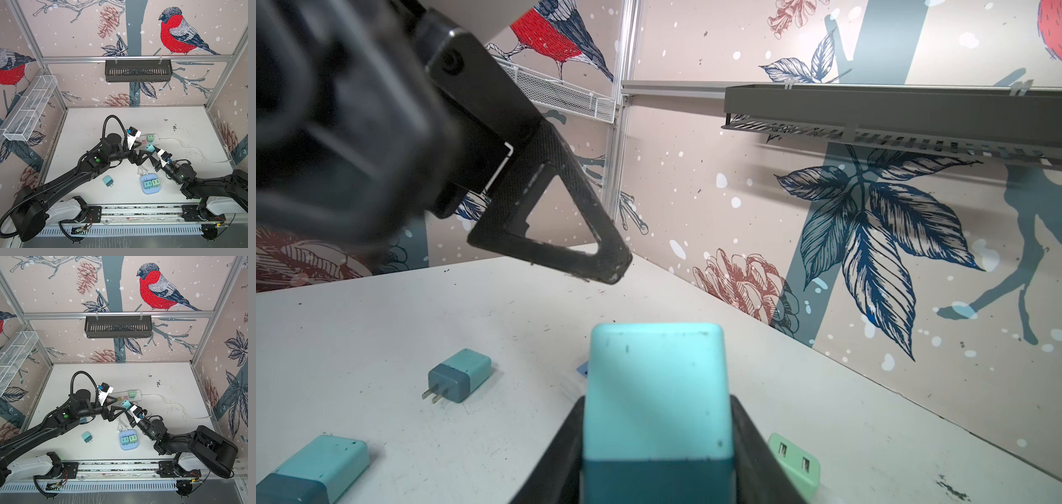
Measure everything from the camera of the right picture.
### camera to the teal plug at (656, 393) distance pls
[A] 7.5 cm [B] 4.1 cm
[A]

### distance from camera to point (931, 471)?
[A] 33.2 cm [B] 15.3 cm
[A]

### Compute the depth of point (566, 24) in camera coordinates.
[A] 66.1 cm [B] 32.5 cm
[A]

